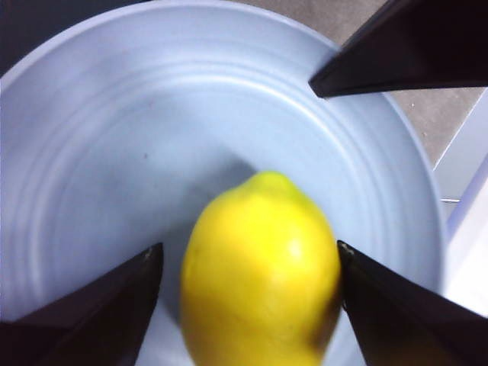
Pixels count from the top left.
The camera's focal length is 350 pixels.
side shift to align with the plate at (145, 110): Left: 43mm.
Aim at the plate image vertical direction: Up.
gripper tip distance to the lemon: 43mm.
